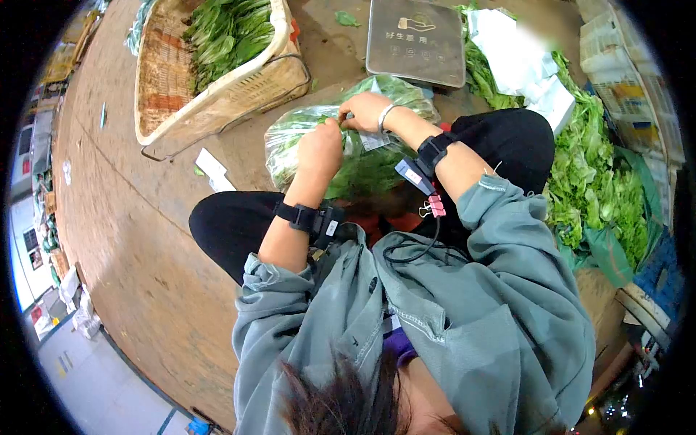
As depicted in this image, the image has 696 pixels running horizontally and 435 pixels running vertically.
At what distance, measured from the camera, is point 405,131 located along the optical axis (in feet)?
0.97

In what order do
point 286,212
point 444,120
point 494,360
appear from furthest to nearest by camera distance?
point 444,120 → point 286,212 → point 494,360

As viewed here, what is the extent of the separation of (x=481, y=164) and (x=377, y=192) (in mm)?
259

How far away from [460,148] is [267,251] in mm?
306

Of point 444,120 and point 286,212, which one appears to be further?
point 444,120

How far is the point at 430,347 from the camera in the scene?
0.502ft

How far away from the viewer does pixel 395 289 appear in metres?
0.21

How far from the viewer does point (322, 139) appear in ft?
1.07

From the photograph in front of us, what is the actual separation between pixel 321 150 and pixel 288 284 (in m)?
0.20

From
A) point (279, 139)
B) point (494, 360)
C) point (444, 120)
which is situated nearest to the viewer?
point (494, 360)

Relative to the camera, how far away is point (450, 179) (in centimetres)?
27.2

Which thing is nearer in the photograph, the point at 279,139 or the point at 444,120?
the point at 279,139

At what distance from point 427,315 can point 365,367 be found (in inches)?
2.85

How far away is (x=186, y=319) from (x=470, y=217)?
151.2cm

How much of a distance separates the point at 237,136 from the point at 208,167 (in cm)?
17.2

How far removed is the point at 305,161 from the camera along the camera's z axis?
1.071 feet

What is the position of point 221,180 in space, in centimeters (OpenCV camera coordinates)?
(-48.6, -14.1, 72.0)

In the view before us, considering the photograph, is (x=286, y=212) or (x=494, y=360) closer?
(x=494, y=360)

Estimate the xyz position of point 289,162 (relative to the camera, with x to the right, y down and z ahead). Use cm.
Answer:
(-12.7, -11.5, 43.5)

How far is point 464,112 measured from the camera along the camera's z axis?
618mm

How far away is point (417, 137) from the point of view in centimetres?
28.7

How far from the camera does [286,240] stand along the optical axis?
30.6cm

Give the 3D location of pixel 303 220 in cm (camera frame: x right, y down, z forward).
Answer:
(-7.0, 0.2, 32.0)
